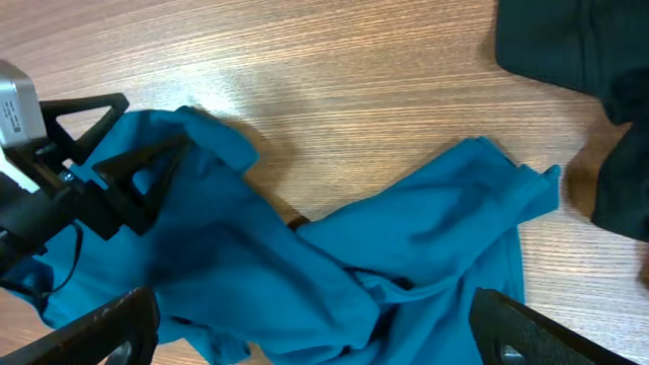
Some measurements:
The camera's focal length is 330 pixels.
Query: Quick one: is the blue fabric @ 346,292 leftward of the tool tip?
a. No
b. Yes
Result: a
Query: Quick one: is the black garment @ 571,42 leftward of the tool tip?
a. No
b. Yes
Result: a
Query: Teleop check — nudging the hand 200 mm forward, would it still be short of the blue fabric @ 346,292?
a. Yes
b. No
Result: b
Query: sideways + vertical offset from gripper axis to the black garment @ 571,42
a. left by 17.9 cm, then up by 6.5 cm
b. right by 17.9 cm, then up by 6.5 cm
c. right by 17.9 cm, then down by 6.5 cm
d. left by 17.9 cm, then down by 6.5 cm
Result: b
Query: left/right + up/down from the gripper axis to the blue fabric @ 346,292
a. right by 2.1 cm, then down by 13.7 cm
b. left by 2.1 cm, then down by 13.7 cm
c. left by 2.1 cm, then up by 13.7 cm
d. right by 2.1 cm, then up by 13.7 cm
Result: a
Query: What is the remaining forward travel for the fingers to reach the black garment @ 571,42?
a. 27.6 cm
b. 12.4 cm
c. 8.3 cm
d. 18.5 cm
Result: d
